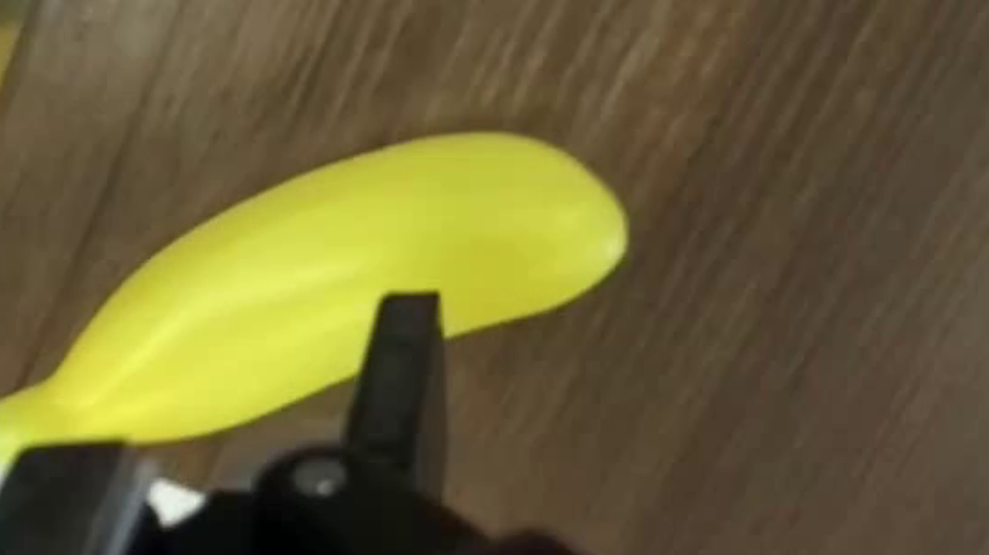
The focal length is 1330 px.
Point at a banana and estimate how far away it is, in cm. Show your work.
Position in the image: (469, 216)
Opposite edges: (7, 397), (595, 179)
Size in pixels = sqrt((595 - 7)**2 + (397 - 179)**2) = 627 px
Physical size ~ 9.3 cm
Depth = focal length * physical size / size in pixels = 1330 * 9.3 / 627 = 19.7 cm
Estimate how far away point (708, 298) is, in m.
0.229
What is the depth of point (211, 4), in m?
0.210
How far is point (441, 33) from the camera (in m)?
0.214
